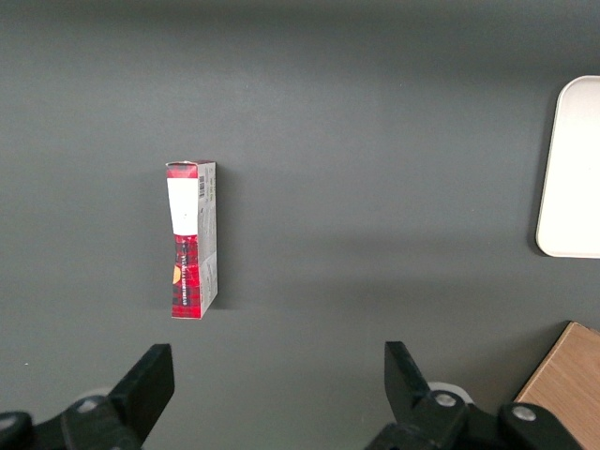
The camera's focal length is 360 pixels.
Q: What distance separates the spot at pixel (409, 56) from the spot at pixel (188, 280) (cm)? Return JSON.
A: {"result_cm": 42.6}
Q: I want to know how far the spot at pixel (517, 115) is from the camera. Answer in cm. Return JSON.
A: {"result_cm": 52.1}
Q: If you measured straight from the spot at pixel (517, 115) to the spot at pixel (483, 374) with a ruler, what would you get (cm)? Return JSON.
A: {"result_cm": 41.4}
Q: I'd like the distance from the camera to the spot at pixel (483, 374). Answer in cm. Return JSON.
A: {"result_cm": 60.3}
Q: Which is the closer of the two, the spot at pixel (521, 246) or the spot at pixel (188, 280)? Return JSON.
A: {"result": "spot at pixel (188, 280)"}
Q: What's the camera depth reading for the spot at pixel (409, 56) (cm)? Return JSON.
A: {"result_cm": 50.3}
